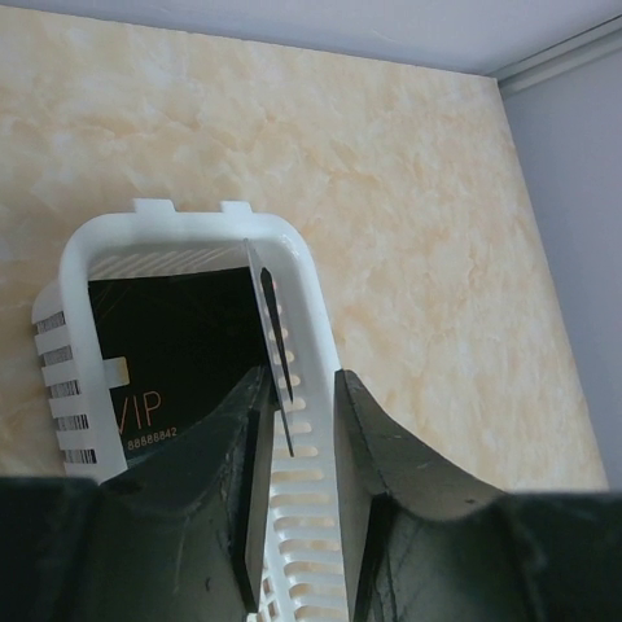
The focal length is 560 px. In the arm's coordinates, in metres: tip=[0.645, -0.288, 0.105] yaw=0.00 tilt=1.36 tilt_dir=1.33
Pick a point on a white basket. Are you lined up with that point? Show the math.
White basket: at (150, 242)
Where the gripper would land if it went straight down: (139, 418)
Error right in the picture ~ -0.029 m
Error up in the picture ~ 0.042 m
Picture right, in the arm's axes = (cos(yaw), sin(yaw)) = (cos(0.00), sin(0.00)) = (1.000, 0.000)
Picture up, in the arm's axes = (-sin(yaw), cos(yaw)) = (0.000, 1.000)
Move = error right * picture right + error up * picture up = -0.029 * (1.000, 0.000) + 0.042 * (0.000, 1.000) = (-0.029, 0.042) m
Target = tip + move = (0.645, -0.288) + (-0.029, 0.042) = (0.616, -0.246) m
Distance to move = sqrt((-0.029)**2 + 0.042**2) = 0.051 m
Lined up (within 0.02 m)? 0.051 >= 0.02, so no
